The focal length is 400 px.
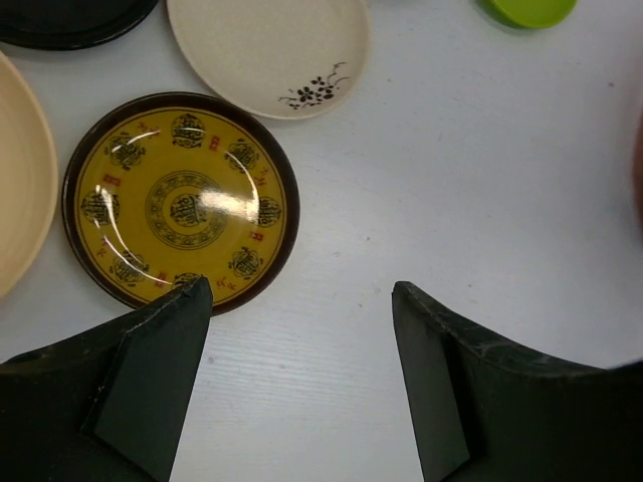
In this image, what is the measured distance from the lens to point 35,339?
0.243m

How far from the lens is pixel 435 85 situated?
352 millimetres

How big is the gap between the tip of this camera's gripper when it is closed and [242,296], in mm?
135

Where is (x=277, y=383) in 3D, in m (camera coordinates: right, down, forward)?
(-0.027, 0.105, 0.299)

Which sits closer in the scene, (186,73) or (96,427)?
(96,427)

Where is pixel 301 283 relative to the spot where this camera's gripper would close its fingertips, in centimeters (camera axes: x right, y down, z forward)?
(-0.4, 1.3, 15.7)

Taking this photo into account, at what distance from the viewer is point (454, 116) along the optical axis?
14.18 inches

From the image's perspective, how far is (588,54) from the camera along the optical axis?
42.6 cm

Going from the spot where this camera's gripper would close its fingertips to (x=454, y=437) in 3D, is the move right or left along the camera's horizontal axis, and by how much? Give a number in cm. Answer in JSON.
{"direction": "right", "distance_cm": 3.4}

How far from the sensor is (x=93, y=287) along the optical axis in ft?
0.836

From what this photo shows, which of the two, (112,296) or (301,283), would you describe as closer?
(112,296)

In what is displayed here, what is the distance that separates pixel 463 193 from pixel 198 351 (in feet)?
0.989

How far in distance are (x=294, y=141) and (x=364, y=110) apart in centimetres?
6.8

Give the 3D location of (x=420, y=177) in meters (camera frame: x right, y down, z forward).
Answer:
(0.093, -0.059, 0.346)

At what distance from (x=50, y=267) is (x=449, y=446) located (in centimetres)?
25.5

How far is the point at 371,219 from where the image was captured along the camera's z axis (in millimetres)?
329

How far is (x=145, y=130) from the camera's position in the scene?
25.9cm

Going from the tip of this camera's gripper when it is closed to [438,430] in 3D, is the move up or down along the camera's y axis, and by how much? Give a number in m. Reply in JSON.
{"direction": "down", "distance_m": 0.027}

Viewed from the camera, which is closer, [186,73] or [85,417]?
[85,417]

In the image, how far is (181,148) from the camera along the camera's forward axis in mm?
271

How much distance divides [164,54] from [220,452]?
28.4 cm

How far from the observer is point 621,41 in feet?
1.463

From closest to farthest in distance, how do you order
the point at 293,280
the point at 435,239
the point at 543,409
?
the point at 543,409 < the point at 293,280 < the point at 435,239

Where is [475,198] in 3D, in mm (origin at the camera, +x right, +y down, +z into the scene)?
(152, -44, 368)

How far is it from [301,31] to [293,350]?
247mm

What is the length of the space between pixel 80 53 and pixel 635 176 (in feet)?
1.838

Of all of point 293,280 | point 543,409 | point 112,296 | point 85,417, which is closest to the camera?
point 543,409
